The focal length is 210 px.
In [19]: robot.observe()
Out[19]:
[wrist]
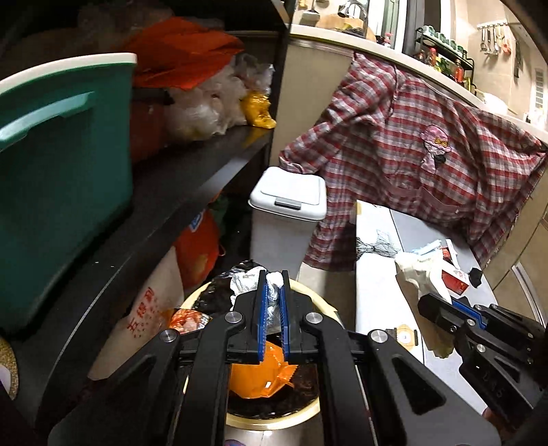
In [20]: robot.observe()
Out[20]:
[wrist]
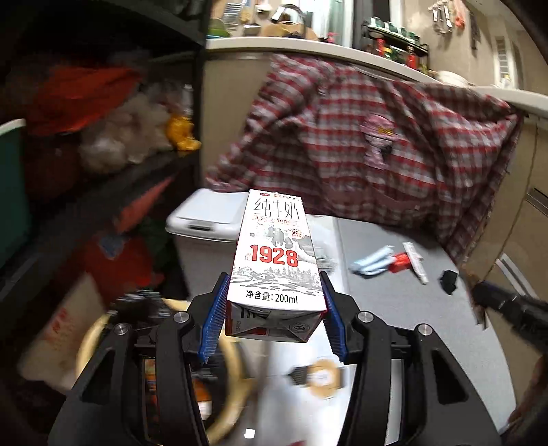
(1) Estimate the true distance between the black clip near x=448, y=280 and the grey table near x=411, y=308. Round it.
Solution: 15 cm.
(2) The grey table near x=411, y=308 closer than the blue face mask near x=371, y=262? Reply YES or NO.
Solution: YES.
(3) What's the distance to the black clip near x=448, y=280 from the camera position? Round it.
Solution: 35 cm.
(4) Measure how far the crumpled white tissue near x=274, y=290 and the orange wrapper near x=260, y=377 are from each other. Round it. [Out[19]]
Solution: 24 cm.
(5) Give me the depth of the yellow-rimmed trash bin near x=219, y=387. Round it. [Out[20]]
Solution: 23 cm.
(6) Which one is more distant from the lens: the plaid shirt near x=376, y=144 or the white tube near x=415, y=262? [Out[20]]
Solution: The plaid shirt.
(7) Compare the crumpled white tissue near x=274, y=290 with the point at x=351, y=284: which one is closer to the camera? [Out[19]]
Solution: The crumpled white tissue near x=274, y=290.
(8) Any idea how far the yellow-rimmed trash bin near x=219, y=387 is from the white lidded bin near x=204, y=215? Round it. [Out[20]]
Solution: 37 cm.
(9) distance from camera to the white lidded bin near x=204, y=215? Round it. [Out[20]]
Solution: 49 cm.
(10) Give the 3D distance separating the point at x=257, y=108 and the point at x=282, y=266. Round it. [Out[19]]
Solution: 48 cm.
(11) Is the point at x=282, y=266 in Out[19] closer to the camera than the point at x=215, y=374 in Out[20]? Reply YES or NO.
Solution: NO.
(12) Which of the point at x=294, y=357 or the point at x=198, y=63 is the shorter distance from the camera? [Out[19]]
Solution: The point at x=294, y=357.
